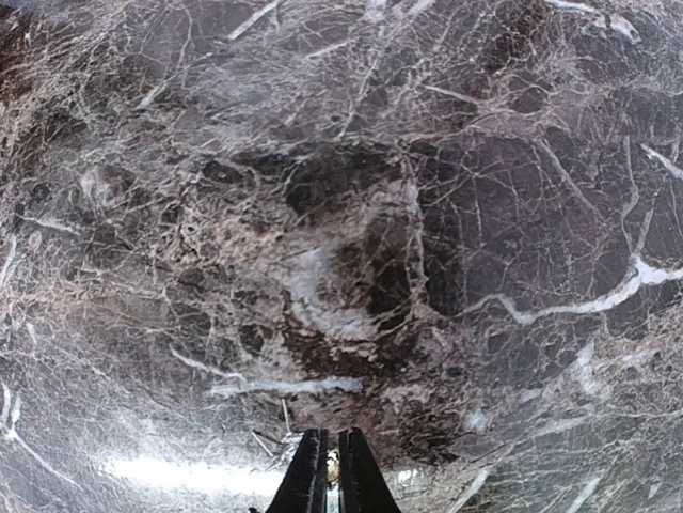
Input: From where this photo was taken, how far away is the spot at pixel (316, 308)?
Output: 10.4 cm.
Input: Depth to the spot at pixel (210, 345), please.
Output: 10.6 cm.
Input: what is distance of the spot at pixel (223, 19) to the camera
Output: 10.7 cm.
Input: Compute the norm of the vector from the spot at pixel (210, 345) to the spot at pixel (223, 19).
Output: 11.1 cm.
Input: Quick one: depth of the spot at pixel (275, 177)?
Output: 10.5 cm.
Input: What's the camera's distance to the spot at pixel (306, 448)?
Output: 8.0 cm.
